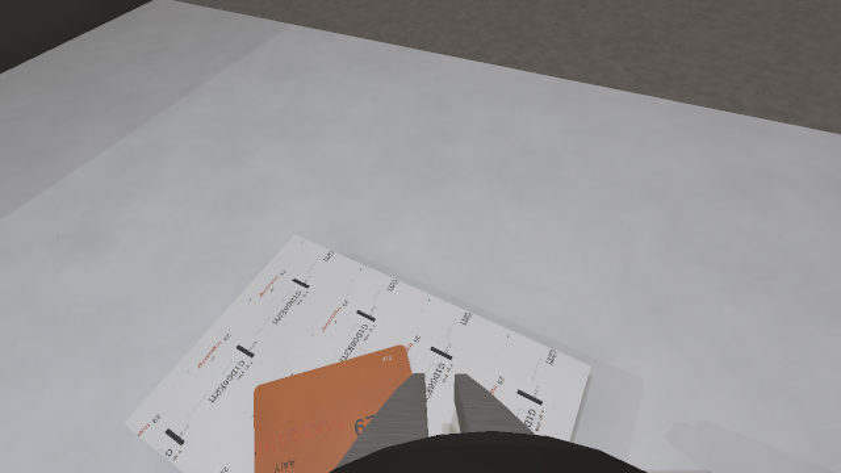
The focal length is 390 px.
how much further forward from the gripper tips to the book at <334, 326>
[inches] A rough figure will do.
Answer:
The axial distance from the jaws to the book at <334, 326> is 4 inches.
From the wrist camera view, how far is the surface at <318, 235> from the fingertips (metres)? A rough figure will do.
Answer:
The gap between the jaw tips and the surface at <318, 235> is about 0.21 metres.
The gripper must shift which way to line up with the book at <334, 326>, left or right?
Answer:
Horizontally, the book at <334, 326> is offset from the gripper to the left.
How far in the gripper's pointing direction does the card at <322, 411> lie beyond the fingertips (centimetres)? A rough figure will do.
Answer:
To be level with the card at <322, 411>, the gripper must still advance 6 centimetres.
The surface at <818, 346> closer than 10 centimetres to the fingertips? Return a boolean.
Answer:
false
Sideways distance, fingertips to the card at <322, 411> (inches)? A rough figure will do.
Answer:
The TCP must translate sideways to align with the card at <322, 411>, by 2 inches left.
